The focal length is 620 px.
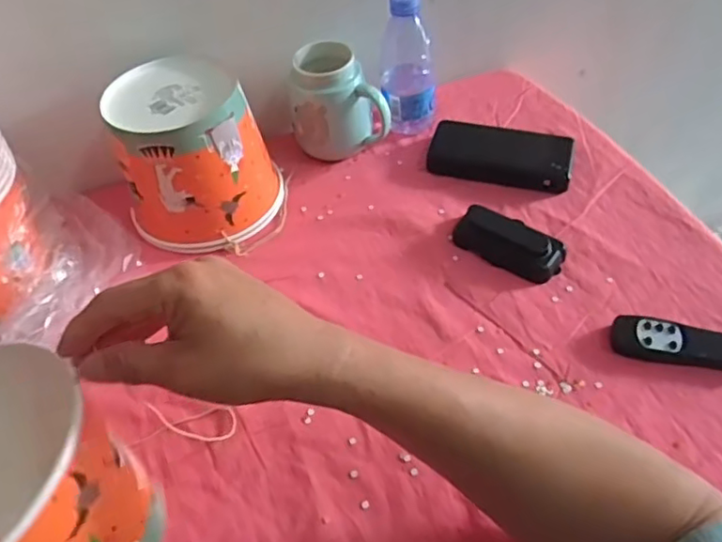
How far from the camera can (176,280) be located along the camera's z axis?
1.123ft

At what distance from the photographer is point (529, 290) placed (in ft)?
1.934

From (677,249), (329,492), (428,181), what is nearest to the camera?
(329,492)

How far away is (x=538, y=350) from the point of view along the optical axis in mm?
549

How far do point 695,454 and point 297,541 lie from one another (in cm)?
31.3

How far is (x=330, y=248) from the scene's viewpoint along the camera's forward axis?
25.25 inches

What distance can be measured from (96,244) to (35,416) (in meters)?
0.216

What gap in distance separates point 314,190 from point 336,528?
358 millimetres

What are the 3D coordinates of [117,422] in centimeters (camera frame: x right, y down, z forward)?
(-20.2, 12.5, 52.8)

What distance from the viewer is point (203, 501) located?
49.0 centimetres

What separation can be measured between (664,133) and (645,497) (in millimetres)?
1164

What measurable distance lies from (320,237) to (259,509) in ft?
0.910

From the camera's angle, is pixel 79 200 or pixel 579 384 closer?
pixel 579 384

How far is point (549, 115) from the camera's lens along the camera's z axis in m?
0.749

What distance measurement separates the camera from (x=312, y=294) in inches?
23.94

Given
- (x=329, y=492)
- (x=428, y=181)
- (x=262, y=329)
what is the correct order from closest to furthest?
(x=262, y=329) < (x=329, y=492) < (x=428, y=181)

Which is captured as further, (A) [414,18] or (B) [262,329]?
(A) [414,18]

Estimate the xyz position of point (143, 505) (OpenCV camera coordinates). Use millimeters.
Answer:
(-143, 154, 420)

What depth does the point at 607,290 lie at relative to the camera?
1.902 feet

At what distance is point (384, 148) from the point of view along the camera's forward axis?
736 millimetres

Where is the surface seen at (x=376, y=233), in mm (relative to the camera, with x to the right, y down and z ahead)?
(16, -40, 647)

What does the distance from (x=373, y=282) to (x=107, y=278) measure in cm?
25.5

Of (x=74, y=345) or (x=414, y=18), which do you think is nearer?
(x=74, y=345)
